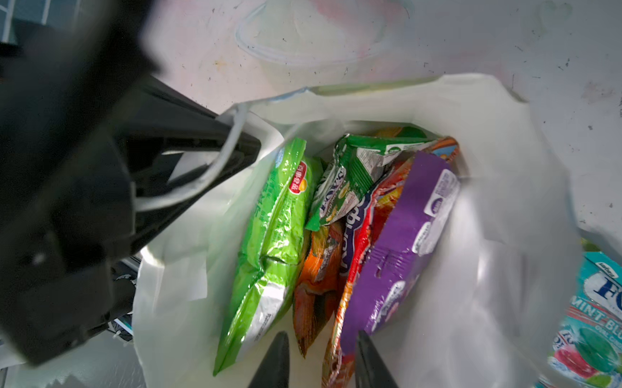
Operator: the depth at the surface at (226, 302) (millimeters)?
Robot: That's 191 millimeters.
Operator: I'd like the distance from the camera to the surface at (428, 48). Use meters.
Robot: 0.338 meters.
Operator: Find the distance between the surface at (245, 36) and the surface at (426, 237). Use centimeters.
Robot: That's roughly 42.2 centimeters.
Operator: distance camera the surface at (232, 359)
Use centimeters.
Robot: It's roughly 17.9 centimeters from the lens.
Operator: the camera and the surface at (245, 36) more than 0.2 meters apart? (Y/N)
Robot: Y
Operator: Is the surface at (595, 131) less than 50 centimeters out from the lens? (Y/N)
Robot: Y
